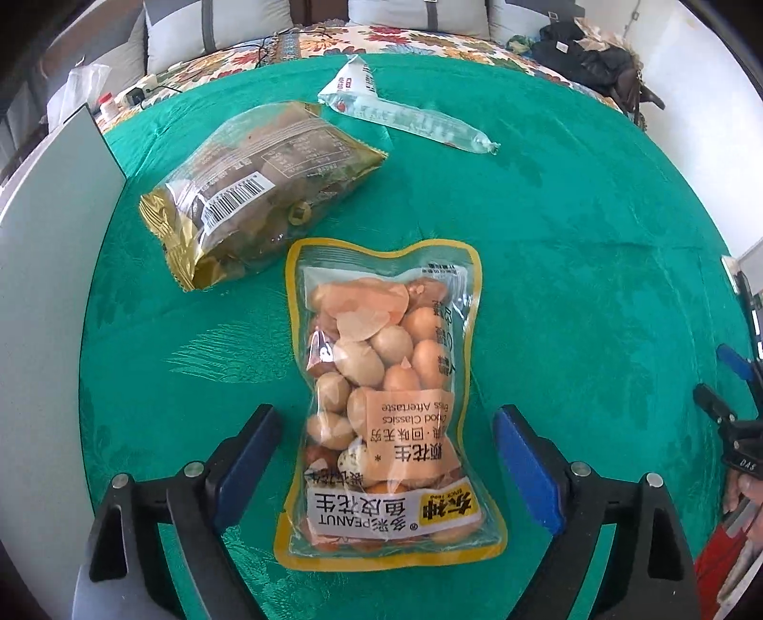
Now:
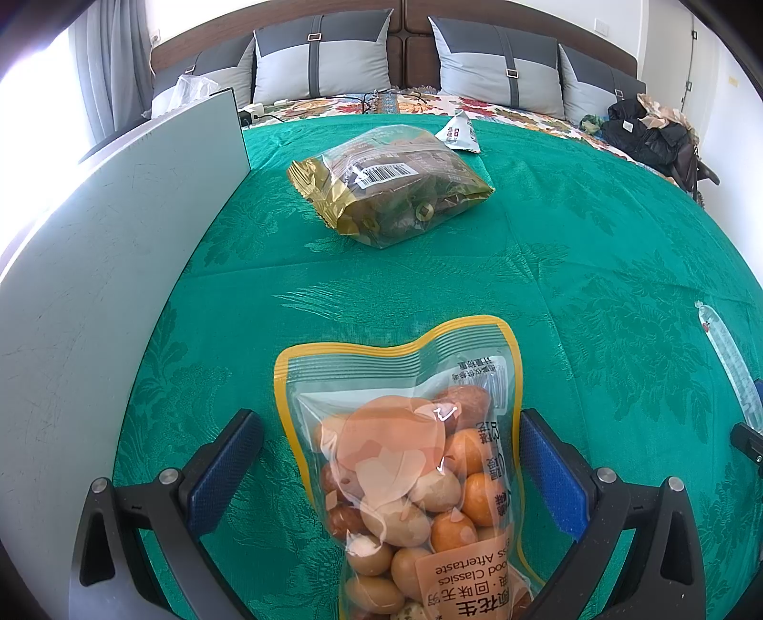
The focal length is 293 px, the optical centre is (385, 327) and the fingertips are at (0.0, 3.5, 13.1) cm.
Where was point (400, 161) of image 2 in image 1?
[252, 170]
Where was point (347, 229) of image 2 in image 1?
[211, 277]
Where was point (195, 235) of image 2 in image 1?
[82, 292]
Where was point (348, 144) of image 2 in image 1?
[199, 153]
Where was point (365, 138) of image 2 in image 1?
[217, 136]
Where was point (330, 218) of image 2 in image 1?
[184, 278]
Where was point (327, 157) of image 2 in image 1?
[175, 179]
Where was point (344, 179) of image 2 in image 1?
[190, 217]
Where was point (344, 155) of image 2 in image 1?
[189, 179]
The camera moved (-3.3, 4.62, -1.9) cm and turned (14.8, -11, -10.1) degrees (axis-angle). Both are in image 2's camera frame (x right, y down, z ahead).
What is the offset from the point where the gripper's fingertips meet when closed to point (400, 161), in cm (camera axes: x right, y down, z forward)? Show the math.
Match in image 1: (252, 170)
Lens distortion: large, but it mostly cancels out here
With the camera's turn undone = (252, 170) rotated by (-14.8, 11, 10.1) degrees = (343, 250)
Disparity in y = 250 − 161 = 89 px
Pixels from centre = 250 − 327 = -77 px
Depth = (focal length × move down − pixels from centre × move ahead) / disparity = (293 × 4.62 − (-77) × (-1.9)) / 89 = (1353.66 − 146.3) / 89 = 1207.36 / 89 = 13.6 cm
Right of the camera ≈ 0.8 cm
Down from the camera ≈ -8.7 cm
From the fingertips = (right, down, depth) − fingertips = (0.8, -8.7, 13.6) − (0.0, 3.5, 13.1) = (0.8, -12.2, 0.5) cm
Is that point where the fingertips would close? no
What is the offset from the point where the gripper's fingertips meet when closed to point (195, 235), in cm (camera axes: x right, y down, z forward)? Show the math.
Match in image 1: (82, 292)
Lens distortion: too large to triangulate
Depth by eye ≈ 17.6 cm
Right of the camera ≈ -14.0 cm
Down from the camera ≈ -6.8 cm
From the fingertips = (right, down, depth) − fingertips = (-14.0, -6.8, 17.6) − (0.0, 3.5, 13.1) = (-14.0, -10.3, 4.5) cm
Is that point where the fingertips would close? no
